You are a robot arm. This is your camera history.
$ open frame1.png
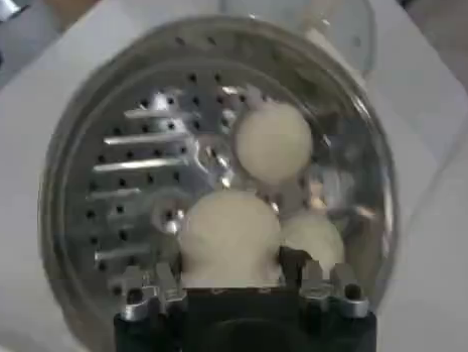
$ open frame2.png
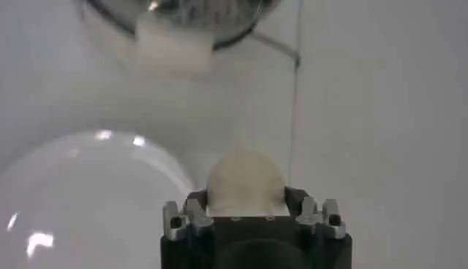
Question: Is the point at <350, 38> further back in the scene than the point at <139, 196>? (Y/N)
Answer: Y.

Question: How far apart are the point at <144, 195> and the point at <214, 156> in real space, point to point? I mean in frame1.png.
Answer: 7.6 centimetres.

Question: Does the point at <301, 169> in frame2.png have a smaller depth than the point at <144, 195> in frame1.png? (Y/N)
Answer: N.

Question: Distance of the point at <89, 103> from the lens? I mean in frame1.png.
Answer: 22.6 centimetres.

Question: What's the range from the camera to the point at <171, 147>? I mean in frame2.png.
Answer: 44.0 centimetres.

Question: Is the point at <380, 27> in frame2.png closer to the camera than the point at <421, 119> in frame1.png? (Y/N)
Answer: N.

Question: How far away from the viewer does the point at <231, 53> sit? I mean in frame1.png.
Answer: 30.8 centimetres.

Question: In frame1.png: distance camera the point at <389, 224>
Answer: 30.0 centimetres.

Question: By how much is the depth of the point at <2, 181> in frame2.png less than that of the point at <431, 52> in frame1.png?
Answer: 31.6 centimetres.

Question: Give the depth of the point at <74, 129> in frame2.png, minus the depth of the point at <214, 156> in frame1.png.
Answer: 6.1 centimetres.

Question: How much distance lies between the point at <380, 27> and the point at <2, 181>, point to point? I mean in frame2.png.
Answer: 94.4 centimetres.

